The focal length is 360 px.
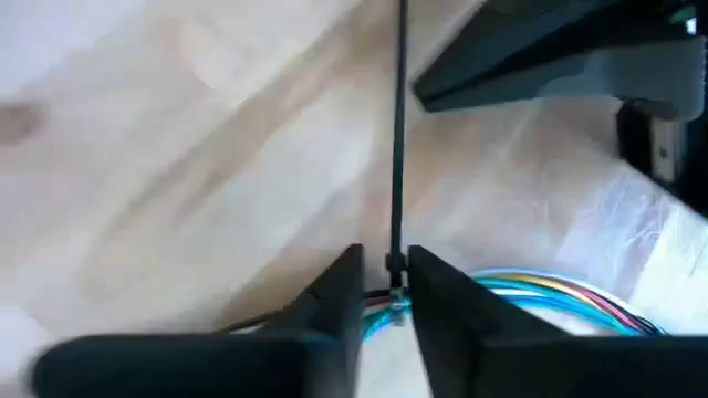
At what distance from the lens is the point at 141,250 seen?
0.11 meters

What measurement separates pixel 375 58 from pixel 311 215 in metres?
0.07

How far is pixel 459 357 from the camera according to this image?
0.07 metres

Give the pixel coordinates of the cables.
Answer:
(553, 292)

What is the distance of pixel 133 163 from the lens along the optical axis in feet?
0.36

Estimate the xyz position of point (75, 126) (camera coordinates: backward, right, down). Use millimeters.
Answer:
(-106, -83, -22)

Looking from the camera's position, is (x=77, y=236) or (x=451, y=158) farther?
(x=451, y=158)

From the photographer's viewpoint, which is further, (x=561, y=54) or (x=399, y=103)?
(x=399, y=103)

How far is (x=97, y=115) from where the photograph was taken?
0.356 ft

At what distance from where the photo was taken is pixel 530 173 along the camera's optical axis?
6.16 inches

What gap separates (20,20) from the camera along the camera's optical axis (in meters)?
0.11

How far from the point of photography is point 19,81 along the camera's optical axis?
0.10 metres

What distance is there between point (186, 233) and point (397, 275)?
7.2 cm

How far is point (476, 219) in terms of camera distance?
0.14 metres

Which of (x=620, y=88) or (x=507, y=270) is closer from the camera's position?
(x=620, y=88)

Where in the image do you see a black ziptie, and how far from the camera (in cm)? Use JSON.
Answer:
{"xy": [398, 123], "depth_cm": 14.2}

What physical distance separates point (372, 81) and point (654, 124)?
4.71 inches

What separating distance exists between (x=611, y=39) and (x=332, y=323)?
111mm

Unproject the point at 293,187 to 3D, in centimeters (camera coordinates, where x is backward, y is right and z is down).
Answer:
(-12.5, -2.1, -0.5)
